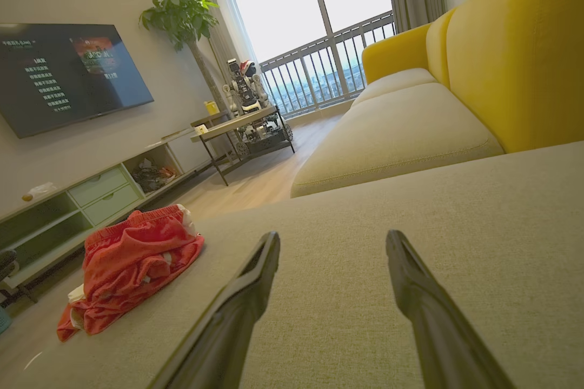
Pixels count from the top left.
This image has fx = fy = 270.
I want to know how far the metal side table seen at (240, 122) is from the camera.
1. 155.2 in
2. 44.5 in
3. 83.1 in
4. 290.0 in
3. 83.1 in

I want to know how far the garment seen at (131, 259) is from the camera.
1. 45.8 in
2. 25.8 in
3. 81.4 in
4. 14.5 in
4. 14.5 in

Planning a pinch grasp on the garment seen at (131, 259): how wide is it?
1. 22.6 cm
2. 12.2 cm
2. 12.2 cm

